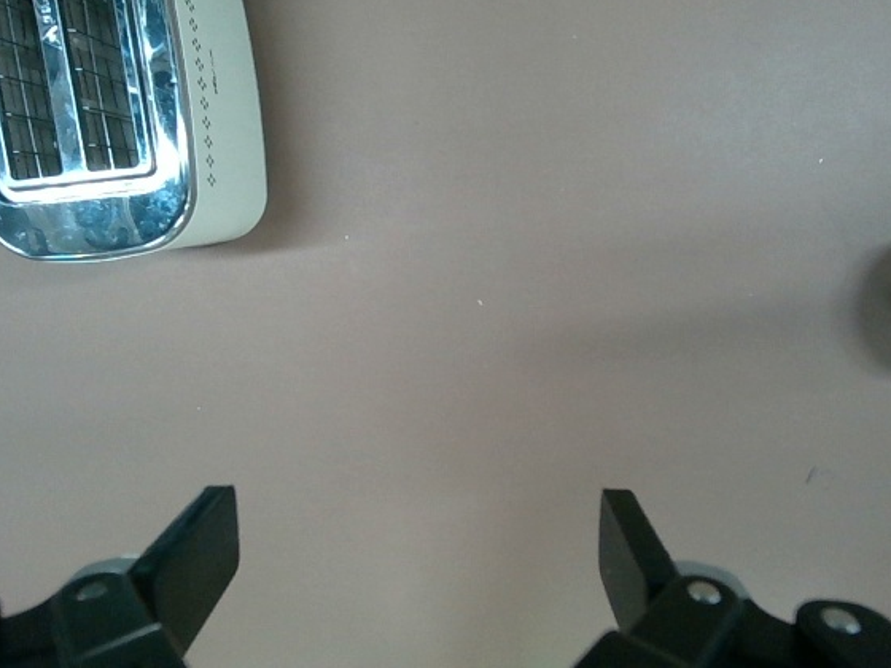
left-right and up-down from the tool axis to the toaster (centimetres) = left by 23.8, up by 20.0
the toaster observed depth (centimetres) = 42.3
